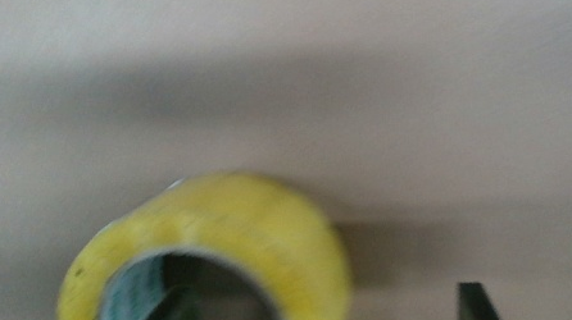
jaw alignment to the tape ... left: 2.9 centimetres, up: 2.5 centimetres
